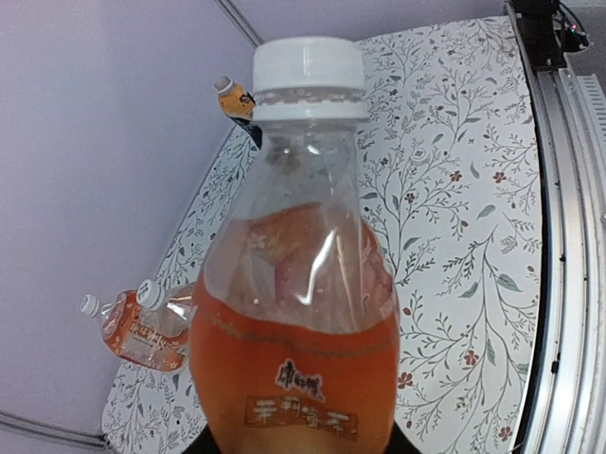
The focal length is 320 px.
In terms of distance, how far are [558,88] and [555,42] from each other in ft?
0.395

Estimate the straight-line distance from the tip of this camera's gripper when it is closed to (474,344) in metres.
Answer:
0.286

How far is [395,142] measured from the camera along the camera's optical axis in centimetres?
50.6

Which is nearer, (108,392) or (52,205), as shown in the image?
(52,205)

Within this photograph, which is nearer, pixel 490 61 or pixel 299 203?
pixel 299 203

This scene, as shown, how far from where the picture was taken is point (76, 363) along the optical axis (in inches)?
20.77

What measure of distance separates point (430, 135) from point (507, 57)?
0.252 meters

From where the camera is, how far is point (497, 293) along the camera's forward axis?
308 mm

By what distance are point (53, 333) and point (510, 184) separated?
832 millimetres

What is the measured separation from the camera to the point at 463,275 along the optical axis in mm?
342

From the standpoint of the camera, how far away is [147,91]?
660 mm

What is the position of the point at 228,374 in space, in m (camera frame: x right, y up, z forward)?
(-0.014, -0.029, 0.056)

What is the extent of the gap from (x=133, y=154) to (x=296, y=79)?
0.699m

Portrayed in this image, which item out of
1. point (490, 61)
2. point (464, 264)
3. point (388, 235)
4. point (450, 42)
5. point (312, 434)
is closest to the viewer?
point (312, 434)

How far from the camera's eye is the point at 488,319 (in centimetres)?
30.0

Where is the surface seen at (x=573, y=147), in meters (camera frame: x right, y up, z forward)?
(0.378, 0.105, 0.327)

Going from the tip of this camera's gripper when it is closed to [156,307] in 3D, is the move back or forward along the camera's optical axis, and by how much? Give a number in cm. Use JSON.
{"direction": "forward", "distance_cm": 21.5}

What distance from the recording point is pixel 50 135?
19.33 inches

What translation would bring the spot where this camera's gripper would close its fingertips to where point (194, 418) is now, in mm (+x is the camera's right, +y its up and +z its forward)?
(-166, -257, 333)

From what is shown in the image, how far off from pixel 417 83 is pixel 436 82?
0.129 ft

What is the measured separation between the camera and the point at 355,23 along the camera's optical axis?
0.772 metres

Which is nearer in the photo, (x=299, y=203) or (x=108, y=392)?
(x=299, y=203)

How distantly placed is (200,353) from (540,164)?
476 millimetres

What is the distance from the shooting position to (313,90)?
0.067 meters

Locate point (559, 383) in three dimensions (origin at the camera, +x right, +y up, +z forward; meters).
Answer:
(0.258, -0.160, 0.221)

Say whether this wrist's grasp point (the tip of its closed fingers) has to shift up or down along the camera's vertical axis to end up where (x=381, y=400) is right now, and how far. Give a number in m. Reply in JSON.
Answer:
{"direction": "up", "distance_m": 0.018}

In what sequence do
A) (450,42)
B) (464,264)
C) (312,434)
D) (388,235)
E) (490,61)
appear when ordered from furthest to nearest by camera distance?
(450,42) > (490,61) > (388,235) > (464,264) > (312,434)
